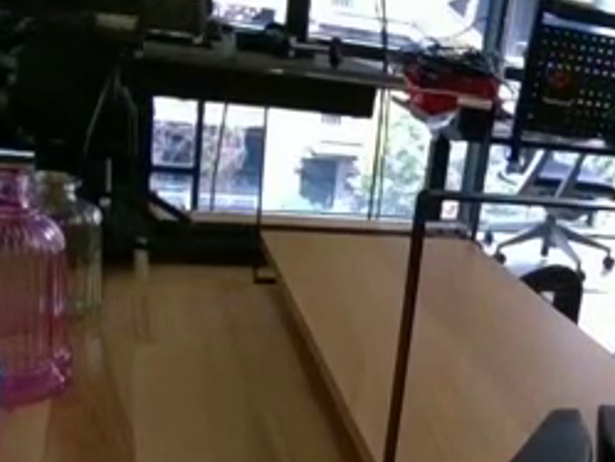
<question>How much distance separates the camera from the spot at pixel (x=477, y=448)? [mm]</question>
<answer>388</answer>
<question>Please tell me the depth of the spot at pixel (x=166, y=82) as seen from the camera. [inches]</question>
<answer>44.8</answer>
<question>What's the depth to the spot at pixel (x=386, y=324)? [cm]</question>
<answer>54.6</answer>
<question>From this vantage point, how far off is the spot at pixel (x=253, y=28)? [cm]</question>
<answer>133.4</answer>
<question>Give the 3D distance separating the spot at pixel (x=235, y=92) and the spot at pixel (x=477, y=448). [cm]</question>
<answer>85.1</answer>
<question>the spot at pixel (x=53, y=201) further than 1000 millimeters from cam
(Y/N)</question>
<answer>N</answer>
